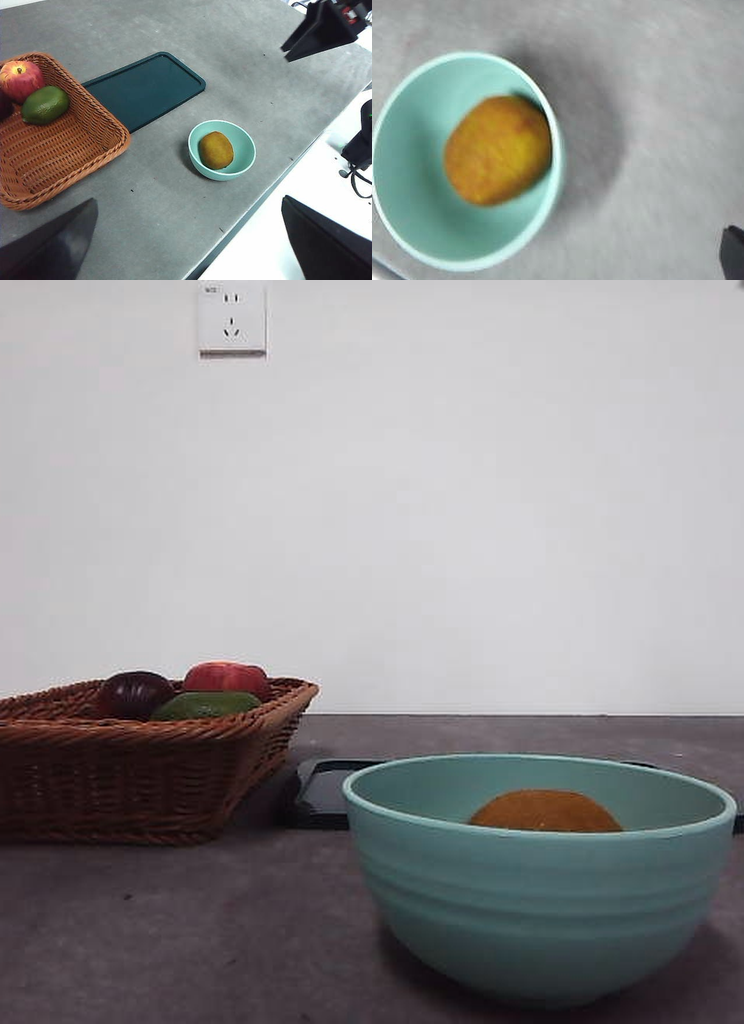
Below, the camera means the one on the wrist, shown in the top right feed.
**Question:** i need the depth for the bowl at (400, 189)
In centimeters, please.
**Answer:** About 31.4 centimeters

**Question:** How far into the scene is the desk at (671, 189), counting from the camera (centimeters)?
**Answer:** About 30.4 centimeters

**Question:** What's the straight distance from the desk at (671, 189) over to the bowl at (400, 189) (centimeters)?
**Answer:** About 16.2 centimeters

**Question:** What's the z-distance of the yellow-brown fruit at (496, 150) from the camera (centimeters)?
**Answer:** About 29.0 centimeters

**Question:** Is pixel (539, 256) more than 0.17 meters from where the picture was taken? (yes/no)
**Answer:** Yes

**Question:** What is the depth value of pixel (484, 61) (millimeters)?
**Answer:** About 293 millimeters

